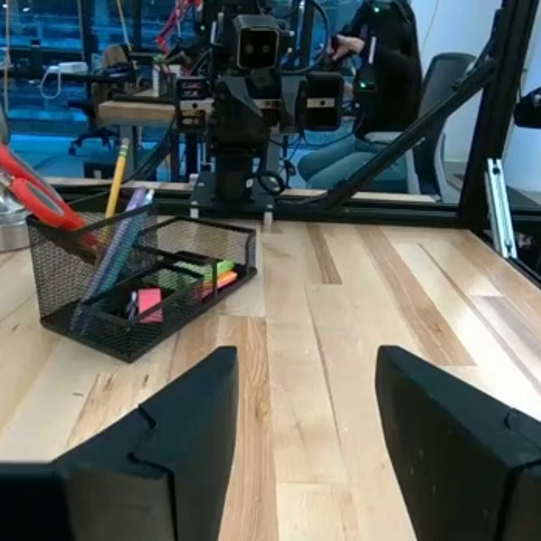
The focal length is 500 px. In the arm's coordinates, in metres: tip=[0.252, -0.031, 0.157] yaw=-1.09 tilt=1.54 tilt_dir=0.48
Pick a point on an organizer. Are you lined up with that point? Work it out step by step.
Organizer: pixel (70, 282)
Where the gripper would land, going straight down: below the image
Gap right in the image ≈ -0.170 m
Gap up in the image ≈ 0.303 m
Image right, in the arm's axes = (cos(yaw), sin(yaw)) = (cos(-1.09), sin(-1.09)) = (0.462, -0.887)
Image up, in the arm's axes = (-sin(yaw), cos(yaw)) = (0.887, 0.462)
Move = gap right · image right + gap up · image up = -0.170 · (0.462, -0.887) + 0.303 · (0.887, 0.462) = (0.190, 0.291) m
Target = tip + move = (0.252, -0.031) + (0.190, 0.291) = (0.442, 0.260) m
Length of the move = √(0.190² + 0.291²) = 0.348 m
Lined up (within 0.02 m)? 0.348 ≥ 0.02, so no
